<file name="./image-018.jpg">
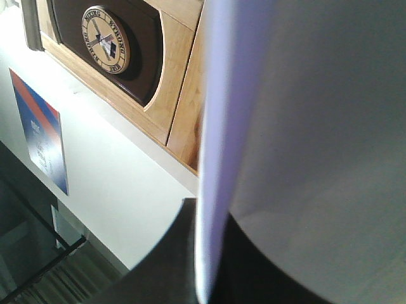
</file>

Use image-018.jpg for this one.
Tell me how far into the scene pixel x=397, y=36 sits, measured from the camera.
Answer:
~242 mm
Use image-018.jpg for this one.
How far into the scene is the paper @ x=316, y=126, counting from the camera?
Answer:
~341 mm
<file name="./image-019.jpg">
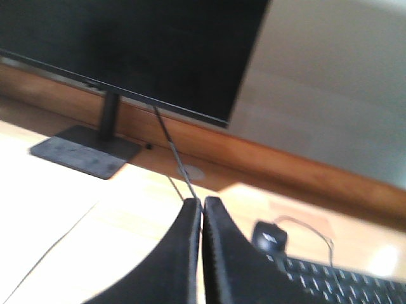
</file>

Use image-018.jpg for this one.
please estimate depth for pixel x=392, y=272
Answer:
~355 mm
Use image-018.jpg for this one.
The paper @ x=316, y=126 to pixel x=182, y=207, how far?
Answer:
~273 mm
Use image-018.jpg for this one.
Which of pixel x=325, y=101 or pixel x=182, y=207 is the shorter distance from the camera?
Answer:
pixel x=182, y=207
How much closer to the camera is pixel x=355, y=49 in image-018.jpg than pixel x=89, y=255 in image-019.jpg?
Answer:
142 mm
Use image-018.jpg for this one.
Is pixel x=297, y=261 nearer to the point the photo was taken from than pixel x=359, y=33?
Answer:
no
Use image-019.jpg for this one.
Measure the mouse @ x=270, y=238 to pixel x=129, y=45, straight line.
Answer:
~411 mm
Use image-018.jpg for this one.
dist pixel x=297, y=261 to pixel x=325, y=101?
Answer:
~255 mm
